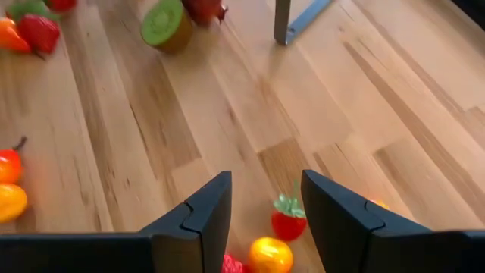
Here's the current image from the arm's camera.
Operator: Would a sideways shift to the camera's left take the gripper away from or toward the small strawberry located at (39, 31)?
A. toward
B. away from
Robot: A
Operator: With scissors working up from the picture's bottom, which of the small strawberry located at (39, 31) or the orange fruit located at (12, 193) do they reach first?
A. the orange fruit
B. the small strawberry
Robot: A
